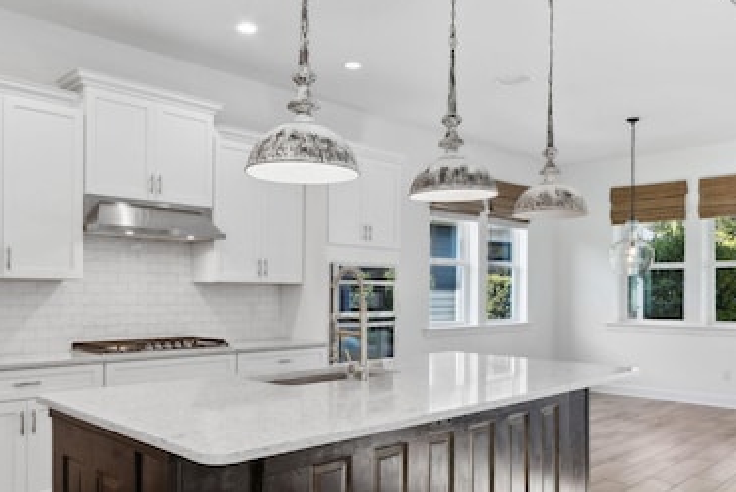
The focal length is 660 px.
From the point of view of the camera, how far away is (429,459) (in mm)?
2479

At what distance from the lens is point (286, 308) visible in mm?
5429

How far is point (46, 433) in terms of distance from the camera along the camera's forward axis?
357cm

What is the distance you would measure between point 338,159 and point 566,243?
22.5 ft

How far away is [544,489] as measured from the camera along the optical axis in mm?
3129

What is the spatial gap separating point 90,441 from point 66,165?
2.30 metres

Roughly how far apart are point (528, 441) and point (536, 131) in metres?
4.69

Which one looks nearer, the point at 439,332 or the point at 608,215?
the point at 439,332

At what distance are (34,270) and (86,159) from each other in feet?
2.41

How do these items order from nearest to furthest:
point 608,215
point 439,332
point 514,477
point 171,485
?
point 171,485 < point 514,477 < point 439,332 < point 608,215

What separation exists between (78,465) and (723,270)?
726 centimetres

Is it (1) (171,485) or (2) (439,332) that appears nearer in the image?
(1) (171,485)

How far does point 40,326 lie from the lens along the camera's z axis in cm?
410

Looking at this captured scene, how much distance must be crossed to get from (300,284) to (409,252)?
1717 mm

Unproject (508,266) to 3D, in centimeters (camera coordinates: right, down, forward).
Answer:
(174, 27, 812)

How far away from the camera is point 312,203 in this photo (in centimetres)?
529

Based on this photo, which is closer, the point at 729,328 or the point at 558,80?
the point at 558,80

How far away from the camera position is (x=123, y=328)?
4475 millimetres

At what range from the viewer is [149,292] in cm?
464

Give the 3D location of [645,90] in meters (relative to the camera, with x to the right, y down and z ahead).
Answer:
(2.32, -1.28, 5.66)

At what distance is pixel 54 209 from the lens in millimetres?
3898

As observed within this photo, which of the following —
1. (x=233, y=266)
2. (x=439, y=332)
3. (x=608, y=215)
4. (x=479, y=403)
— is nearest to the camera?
(x=479, y=403)

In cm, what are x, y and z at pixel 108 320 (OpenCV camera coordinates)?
(-175, 51, 440)
